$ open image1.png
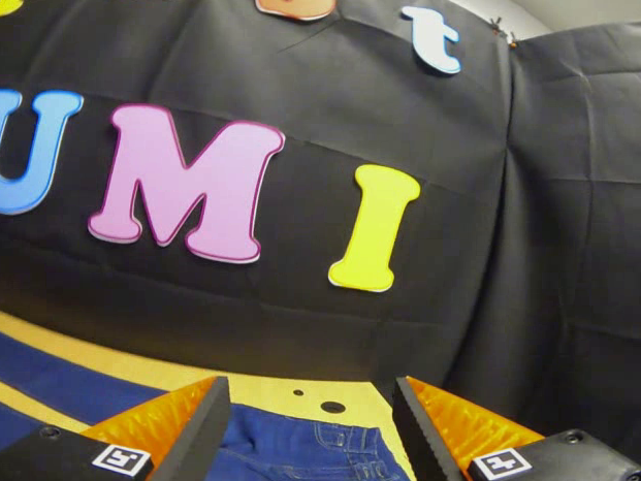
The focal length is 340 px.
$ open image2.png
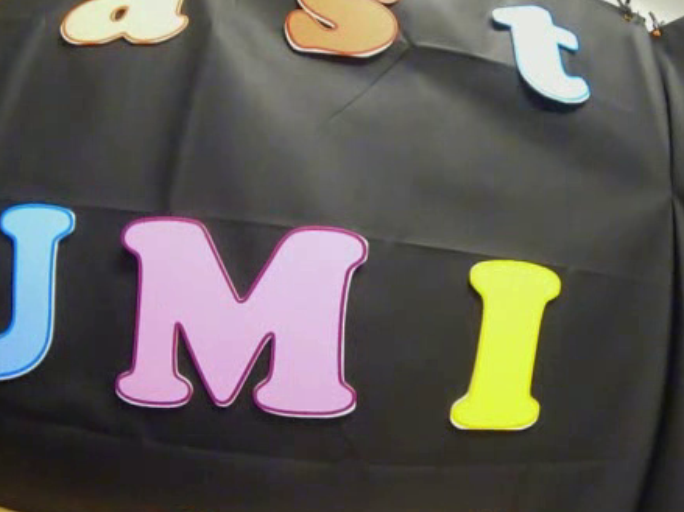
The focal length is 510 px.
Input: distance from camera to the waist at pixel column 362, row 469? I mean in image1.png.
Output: ~15.2 inches
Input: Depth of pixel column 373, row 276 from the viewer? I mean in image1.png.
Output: ~27.6 inches
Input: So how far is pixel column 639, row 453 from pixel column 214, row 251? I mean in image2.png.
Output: ~33.6 inches
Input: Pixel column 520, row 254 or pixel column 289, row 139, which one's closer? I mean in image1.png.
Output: pixel column 289, row 139
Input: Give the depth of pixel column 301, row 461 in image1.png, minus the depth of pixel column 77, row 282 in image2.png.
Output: -10.2 inches
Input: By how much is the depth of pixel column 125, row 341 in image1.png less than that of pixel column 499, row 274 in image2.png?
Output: 6.1 inches
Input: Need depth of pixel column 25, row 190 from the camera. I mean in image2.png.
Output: ~26.0 inches
